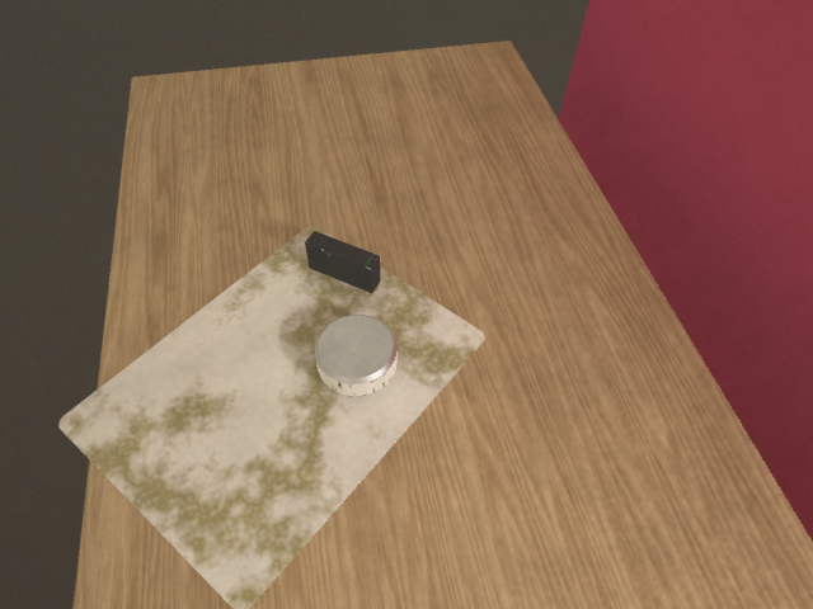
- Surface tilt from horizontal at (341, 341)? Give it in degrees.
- 0 deg
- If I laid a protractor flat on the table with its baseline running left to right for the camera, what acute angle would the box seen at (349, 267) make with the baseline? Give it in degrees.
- 26 deg
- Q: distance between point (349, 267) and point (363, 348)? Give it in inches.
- 4 in
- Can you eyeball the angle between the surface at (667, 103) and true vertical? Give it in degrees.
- 0 deg
